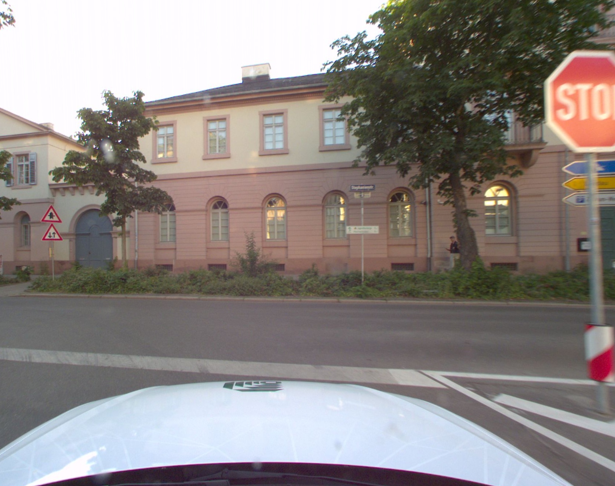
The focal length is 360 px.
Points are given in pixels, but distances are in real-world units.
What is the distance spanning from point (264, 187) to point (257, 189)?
0.37 m

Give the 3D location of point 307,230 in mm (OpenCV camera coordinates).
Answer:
(-121, -615, 18228)

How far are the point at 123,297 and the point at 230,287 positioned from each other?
3685 mm

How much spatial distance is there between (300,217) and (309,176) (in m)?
2.12

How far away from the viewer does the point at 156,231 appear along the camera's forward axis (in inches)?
746

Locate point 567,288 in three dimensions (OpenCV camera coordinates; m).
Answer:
(7.28, 1.29, 11.66)

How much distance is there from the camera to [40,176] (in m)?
19.2

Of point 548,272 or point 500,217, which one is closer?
point 548,272

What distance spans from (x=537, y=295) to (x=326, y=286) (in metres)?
6.01

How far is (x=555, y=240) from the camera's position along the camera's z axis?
17.1 meters

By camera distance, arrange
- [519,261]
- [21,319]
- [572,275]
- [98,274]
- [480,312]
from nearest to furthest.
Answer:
[21,319] < [480,312] < [98,274] < [572,275] < [519,261]

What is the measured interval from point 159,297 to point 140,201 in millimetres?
3468

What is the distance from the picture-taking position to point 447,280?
11989mm

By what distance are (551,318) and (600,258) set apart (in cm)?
1170

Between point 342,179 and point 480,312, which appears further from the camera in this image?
point 342,179

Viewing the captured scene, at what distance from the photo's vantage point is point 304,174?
1830 centimetres

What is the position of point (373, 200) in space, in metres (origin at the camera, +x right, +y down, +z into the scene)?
(3.02, -2.03, 18.02)

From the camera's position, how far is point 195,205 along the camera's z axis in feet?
61.0

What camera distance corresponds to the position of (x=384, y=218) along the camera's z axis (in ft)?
59.2

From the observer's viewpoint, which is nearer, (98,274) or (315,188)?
(98,274)

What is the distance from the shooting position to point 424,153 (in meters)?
11.9

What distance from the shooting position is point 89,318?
713cm

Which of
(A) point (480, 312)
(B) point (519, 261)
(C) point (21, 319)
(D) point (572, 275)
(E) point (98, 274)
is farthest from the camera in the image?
(B) point (519, 261)
